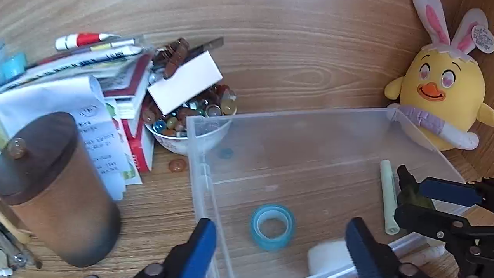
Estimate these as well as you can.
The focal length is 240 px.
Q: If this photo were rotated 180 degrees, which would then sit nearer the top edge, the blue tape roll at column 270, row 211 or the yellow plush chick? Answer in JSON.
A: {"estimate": "the blue tape roll"}
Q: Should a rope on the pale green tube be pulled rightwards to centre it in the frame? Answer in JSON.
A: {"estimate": "no"}
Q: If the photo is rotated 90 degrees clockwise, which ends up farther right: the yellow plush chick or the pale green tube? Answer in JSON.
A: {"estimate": "the yellow plush chick"}
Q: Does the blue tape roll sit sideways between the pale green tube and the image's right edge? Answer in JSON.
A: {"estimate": "no"}
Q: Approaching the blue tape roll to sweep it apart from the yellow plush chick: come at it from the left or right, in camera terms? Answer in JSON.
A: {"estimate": "right"}
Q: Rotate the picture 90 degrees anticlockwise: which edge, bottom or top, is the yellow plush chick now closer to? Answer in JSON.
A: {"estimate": "top"}
